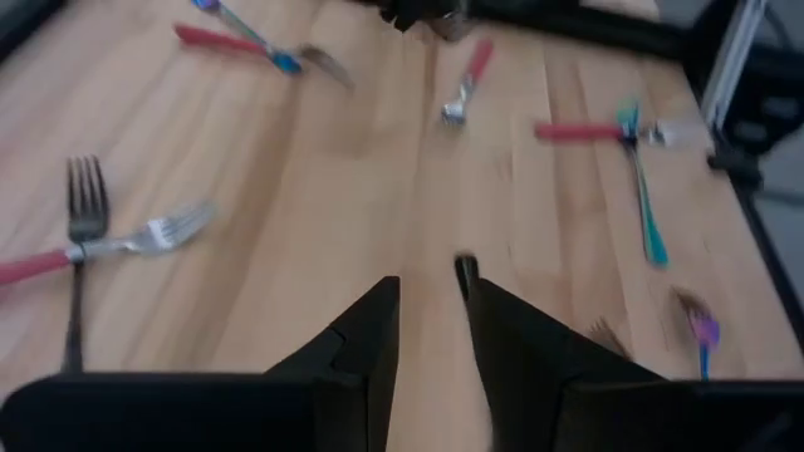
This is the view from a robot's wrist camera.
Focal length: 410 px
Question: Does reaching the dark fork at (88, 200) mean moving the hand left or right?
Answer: left

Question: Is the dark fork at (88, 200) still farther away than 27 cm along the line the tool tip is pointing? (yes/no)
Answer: no

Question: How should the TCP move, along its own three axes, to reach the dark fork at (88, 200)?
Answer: left: 25.2 cm, down: 2.8 cm, forward: 19.9 cm

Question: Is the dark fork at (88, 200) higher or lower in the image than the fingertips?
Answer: higher

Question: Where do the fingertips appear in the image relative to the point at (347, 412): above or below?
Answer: above

